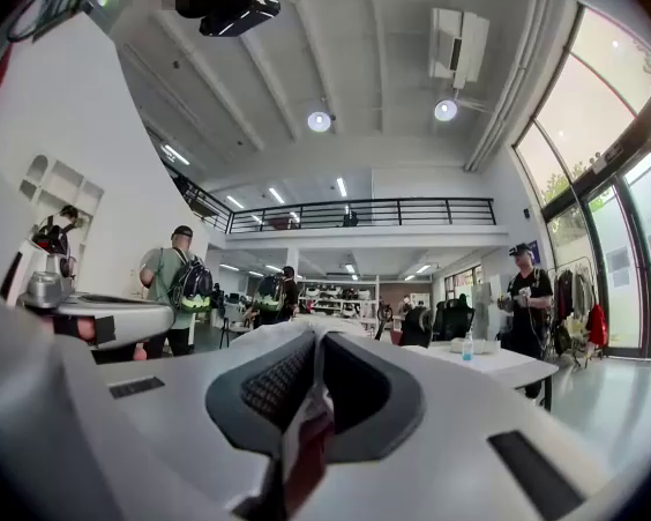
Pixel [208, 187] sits 631cm from the camera.
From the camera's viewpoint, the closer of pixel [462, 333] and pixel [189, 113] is pixel [462, 333].
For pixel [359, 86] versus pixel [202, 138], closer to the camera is pixel [359, 86].
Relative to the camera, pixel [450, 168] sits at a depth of 429cm.
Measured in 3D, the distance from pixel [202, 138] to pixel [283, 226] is 468cm.
